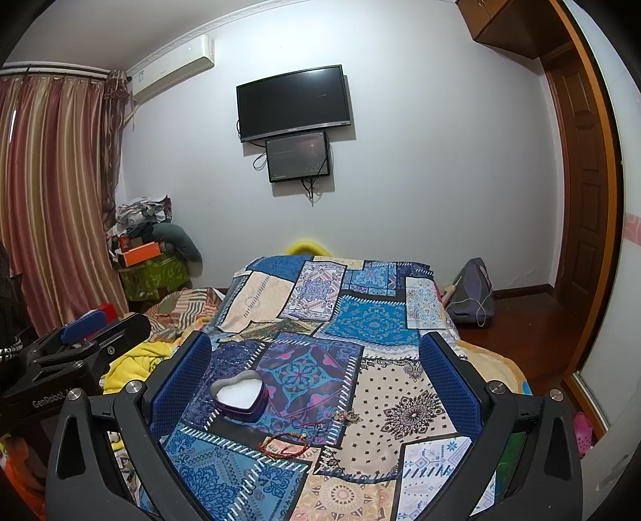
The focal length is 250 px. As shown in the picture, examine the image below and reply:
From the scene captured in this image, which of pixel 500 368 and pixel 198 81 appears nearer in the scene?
pixel 500 368

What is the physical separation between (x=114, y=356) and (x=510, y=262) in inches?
83.26

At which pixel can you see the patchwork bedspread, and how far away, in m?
[400, 396], 0.368 m

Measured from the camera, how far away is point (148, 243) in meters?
1.455

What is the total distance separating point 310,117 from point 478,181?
46.65 inches

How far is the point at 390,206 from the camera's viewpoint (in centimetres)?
151.1

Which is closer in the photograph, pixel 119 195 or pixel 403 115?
pixel 403 115

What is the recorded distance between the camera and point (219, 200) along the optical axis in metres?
1.696

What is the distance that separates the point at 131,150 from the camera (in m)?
1.675

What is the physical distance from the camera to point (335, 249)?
1.673 metres

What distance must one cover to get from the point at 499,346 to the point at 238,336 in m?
1.409

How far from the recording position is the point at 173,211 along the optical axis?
1787 millimetres

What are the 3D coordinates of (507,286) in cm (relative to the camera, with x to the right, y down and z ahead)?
(155.2, 17.0, 151.3)

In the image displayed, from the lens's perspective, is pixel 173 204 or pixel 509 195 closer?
pixel 509 195

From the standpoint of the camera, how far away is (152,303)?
1538mm

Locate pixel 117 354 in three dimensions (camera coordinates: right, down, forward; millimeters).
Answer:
(-115, 52, 106)

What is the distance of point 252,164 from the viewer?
1574mm

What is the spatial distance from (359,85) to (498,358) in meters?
1.628
